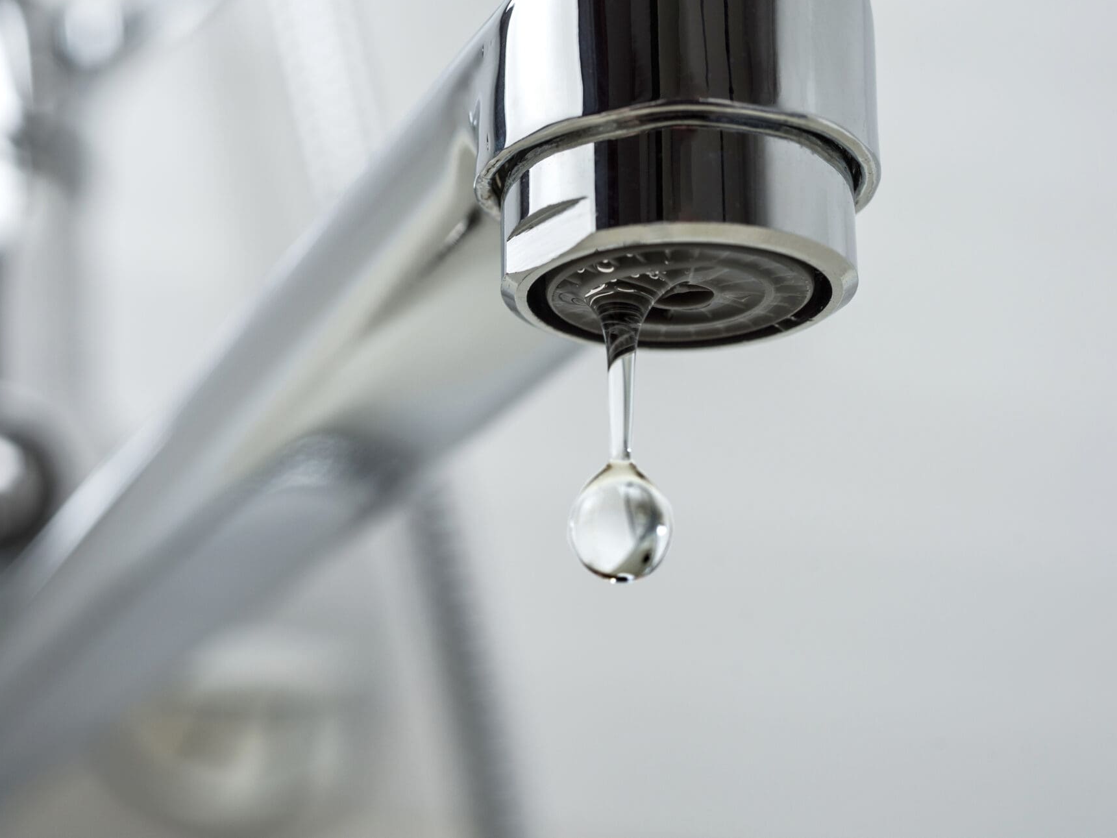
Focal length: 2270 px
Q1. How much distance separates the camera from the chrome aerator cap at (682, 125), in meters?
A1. It's 0.14 meters away.

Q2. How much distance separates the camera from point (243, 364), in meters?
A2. It's 0.19 meters away.

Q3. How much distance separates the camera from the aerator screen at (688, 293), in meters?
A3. It's 0.15 meters away.

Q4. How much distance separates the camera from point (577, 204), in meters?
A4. It's 0.14 meters away.

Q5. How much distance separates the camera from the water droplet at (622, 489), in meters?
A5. It's 0.15 meters away.

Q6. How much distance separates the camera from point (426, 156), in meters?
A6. It's 0.16 meters away.

